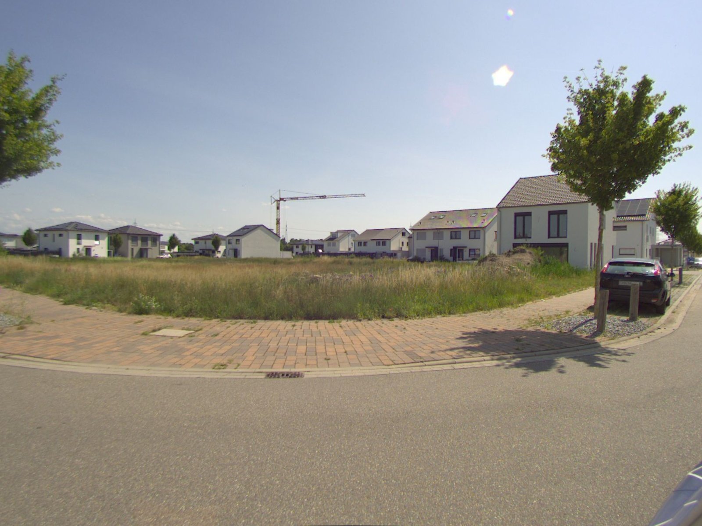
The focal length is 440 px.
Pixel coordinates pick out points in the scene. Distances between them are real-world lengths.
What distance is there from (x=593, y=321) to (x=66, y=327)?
11119mm

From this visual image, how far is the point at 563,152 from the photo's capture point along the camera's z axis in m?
10.5

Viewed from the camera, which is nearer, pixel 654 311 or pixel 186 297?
pixel 186 297

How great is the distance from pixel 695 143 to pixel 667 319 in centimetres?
412

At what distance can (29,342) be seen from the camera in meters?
7.62

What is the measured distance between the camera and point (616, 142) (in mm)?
9042

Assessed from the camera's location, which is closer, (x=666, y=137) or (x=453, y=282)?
(x=666, y=137)

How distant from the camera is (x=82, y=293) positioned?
12919 millimetres

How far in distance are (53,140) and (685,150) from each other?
14985 mm

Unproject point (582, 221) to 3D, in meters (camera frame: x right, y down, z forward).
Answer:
(19.83, -3.47, 37.22)

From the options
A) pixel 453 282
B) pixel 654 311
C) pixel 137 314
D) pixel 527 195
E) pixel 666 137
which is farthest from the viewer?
pixel 527 195

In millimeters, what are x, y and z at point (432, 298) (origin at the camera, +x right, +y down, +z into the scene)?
(2134, 903, 11381)

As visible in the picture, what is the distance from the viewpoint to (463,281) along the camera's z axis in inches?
597

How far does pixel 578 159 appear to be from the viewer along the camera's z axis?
9.92 m

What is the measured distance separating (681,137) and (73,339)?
12866mm

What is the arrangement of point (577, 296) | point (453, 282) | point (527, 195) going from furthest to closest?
point (527, 195)
point (577, 296)
point (453, 282)

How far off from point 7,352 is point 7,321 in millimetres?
3153

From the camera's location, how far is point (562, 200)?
3817 cm

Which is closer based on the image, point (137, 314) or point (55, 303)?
point (137, 314)

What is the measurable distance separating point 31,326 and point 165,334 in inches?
124

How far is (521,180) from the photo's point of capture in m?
45.4

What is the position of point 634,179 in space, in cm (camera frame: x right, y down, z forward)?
(628, -177, 959)

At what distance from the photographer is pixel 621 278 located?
12.3 meters
